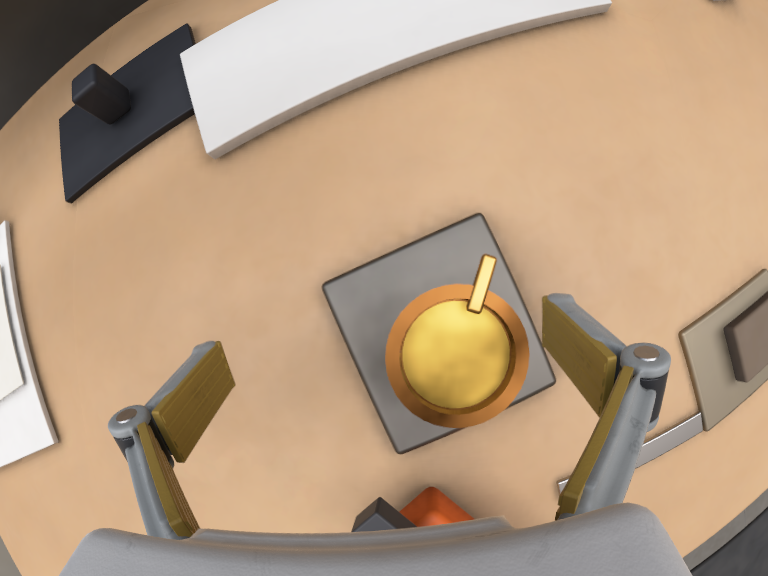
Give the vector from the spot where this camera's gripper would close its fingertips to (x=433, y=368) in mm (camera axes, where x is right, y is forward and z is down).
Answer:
(27, 29, 17)

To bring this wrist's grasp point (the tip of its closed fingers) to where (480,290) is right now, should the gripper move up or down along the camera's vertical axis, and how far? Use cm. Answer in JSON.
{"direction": "up", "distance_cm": 2.4}

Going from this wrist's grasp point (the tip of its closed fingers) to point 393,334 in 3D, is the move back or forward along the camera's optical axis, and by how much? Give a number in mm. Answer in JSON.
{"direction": "forward", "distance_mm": 22}

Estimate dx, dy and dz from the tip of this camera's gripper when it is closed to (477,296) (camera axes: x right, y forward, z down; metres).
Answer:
(0.047, 0.018, -0.021)

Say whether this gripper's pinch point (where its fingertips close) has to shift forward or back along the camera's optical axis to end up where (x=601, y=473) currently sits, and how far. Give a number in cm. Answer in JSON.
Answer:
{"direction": "back", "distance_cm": 10.3}

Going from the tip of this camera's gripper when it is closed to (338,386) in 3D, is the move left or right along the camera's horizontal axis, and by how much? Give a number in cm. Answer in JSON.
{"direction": "left", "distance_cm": 3.5}

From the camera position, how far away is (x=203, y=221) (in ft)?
1.088

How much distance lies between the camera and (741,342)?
10.07 inches

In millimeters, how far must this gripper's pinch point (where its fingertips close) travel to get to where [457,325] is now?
49

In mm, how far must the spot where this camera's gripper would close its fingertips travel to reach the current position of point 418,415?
46

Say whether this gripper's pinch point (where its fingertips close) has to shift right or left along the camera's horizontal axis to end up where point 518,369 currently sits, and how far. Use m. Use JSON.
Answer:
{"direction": "right", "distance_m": 0.068}

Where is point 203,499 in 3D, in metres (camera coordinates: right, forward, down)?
(-0.174, 0.316, 0.203)

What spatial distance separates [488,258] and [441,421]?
0.084 meters

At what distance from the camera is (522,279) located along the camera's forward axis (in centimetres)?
30.5

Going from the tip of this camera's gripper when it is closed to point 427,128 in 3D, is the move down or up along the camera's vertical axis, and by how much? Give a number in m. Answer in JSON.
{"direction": "up", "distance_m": 0.161}

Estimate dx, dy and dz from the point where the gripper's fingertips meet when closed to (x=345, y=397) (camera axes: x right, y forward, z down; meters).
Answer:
(-0.029, 0.140, 0.064)

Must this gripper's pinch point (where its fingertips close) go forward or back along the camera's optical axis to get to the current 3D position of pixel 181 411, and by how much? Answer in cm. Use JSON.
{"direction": "back", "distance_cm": 4.1}

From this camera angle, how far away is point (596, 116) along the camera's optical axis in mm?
307

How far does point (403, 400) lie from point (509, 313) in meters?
0.068

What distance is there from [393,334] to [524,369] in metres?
0.068
